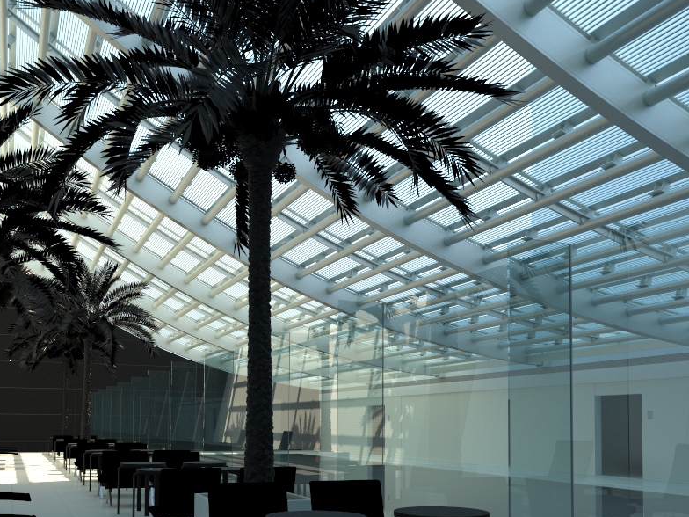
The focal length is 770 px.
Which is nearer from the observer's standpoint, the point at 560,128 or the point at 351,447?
the point at 351,447

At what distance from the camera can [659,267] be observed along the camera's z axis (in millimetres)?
4696

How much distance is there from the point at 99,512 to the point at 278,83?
717 cm

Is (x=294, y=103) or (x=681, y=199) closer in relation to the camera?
(x=294, y=103)

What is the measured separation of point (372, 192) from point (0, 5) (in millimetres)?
9814

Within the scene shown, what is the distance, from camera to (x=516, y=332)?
5140mm

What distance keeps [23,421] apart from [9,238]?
25.0 m

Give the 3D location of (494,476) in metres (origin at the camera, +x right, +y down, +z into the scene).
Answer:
(1.19, 1.70, 5.90)

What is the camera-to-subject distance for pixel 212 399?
12730 mm

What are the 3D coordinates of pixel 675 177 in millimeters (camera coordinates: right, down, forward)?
(4873, -1154, 11904)

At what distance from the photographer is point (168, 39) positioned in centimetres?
794

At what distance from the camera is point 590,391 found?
5.07 m

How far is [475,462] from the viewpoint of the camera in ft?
20.2

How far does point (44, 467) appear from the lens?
22523 mm

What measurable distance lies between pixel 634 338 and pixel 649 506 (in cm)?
102

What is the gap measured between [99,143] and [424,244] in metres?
8.92

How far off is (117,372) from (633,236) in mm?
34389

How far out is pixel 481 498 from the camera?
602cm

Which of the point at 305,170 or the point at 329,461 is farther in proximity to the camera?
the point at 305,170

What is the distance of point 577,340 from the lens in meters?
5.25

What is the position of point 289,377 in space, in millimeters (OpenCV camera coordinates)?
(-751, 1621, 10386)

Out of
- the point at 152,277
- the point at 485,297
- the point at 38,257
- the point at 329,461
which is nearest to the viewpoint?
the point at 485,297

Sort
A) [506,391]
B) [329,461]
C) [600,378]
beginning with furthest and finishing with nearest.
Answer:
[329,461], [506,391], [600,378]
